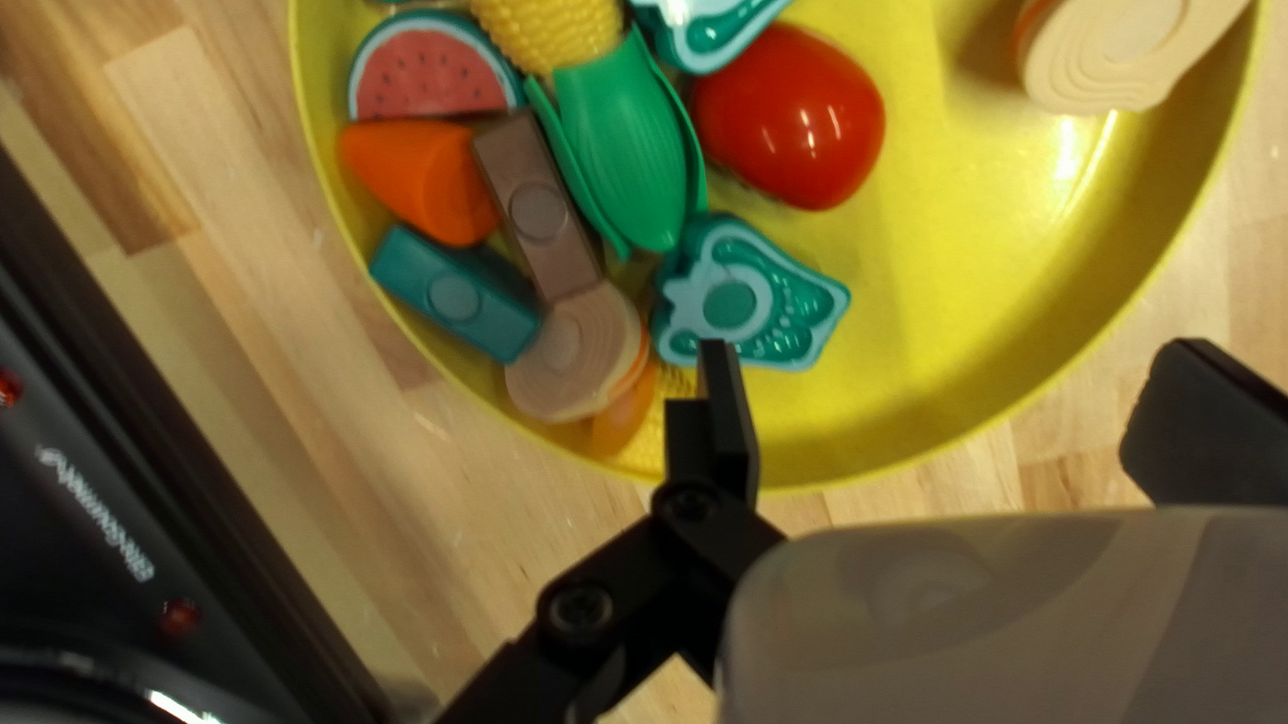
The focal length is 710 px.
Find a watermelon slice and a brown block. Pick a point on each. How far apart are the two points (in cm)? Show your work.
Watermelon slice: at (431, 74), depth ≈ 19.3 cm
Brown block: at (539, 209), depth ≈ 20.3 cm
Difference in the image plane ≈ 4.4 cm
Depth difference = 20.3 − 19.3 = 1.0 cm
Distance = √(difference in the image plane² + depth difference²) = √(4.4² + 1.0²) = 4.5 cm
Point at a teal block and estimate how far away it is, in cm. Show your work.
Position in the image: (455, 290)
Opposite edges: (385, 237), (536, 331)
Size in pixels = √((536 − 385)² + (331 − 237)²) = 178 px
Real size ≈ 5.2 cm
Distance = focal length × real size ÷ size in pixels = 710 × 5.2 ÷ 178 = 20.7 cm
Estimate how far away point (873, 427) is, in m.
0.251
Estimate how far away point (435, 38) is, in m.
0.189
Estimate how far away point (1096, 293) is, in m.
0.217
